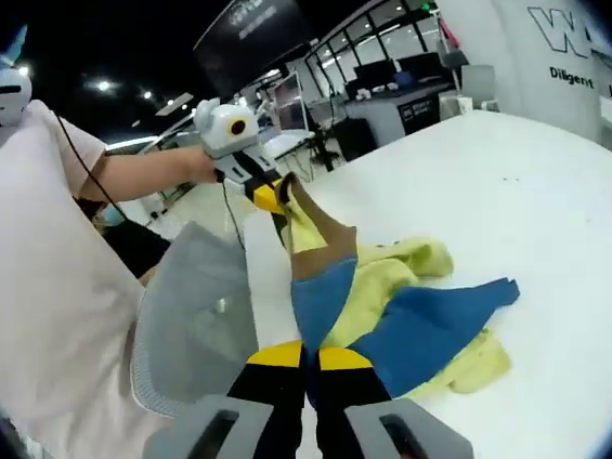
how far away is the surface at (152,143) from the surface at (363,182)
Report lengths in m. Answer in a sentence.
The Euclidean distance from the surface at (363,182) to the surface at (152,143) measures 6.775 m.

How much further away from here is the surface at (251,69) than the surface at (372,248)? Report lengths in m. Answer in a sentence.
Relative to the camera, the surface at (251,69) is deeper than the surface at (372,248) by 0.395 m.

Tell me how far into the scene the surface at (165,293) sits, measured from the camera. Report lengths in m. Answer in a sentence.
The depth at the surface at (165,293) is 0.318 m.

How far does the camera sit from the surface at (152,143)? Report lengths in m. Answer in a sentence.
The range from the camera to the surface at (152,143) is 5.095 m.

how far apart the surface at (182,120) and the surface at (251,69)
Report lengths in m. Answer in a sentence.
Going straight from the surface at (182,120) to the surface at (251,69) covers 5.984 m.

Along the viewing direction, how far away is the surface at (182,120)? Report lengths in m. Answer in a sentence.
The image puts the surface at (182,120) at a depth of 5.162 m.

